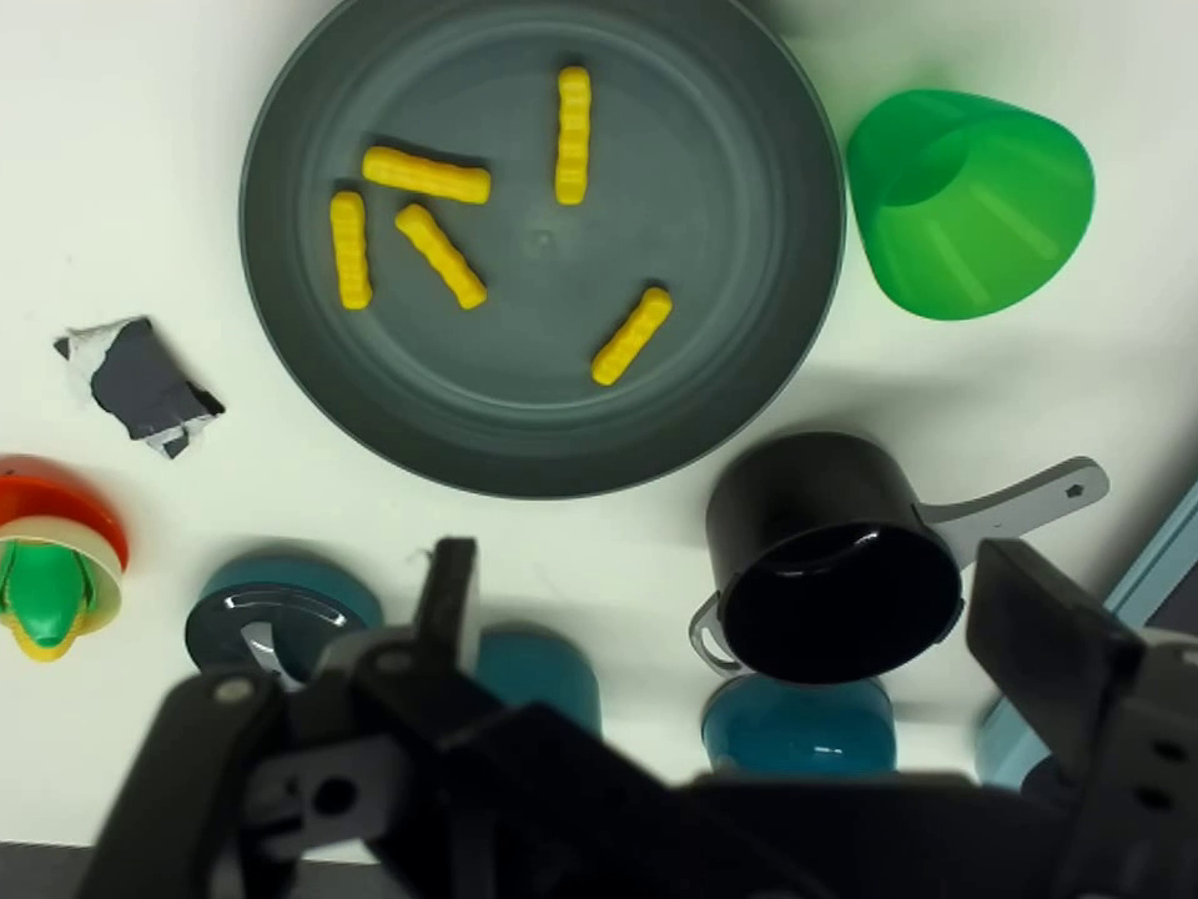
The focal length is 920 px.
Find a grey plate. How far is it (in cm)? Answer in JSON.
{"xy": [540, 468], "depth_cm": 46.1}
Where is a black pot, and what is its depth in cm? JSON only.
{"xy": [803, 500], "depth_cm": 42.5}
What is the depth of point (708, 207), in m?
0.401
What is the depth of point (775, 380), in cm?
41.8
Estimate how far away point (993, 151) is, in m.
0.330
